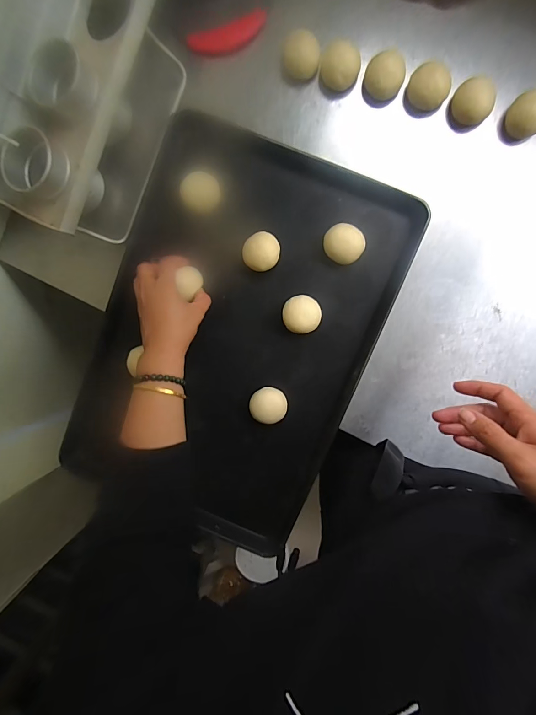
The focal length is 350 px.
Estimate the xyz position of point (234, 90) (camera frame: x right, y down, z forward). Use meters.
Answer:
(-0.051, -0.410, 0.520)

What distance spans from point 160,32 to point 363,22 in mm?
297

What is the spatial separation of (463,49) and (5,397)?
1041 millimetres

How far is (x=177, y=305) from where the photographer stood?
0.475 metres

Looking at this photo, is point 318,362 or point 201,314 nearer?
point 201,314

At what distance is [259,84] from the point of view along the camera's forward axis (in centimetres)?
51.4

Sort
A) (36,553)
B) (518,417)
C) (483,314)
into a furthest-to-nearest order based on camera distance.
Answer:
(36,553)
(483,314)
(518,417)

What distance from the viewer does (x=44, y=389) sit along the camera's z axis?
0.846 m

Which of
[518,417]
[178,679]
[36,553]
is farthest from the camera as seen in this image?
[36,553]

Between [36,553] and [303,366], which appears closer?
[303,366]

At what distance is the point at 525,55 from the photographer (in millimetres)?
460

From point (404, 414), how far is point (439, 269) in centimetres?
22.9

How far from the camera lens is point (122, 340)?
57.3 cm

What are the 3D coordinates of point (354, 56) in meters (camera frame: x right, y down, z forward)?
(0.117, -0.409, 0.455)

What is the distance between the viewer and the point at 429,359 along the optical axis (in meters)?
0.531

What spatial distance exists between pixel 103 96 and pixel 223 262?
0.850 ft

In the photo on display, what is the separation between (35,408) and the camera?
0.843 meters

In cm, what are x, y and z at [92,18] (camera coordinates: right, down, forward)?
(-23.8, -46.0, 46.0)

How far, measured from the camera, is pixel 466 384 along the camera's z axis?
0.384m

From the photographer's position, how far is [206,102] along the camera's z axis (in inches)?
20.51

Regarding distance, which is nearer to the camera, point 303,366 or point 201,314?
point 201,314

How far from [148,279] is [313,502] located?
0.459m

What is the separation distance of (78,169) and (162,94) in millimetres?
189
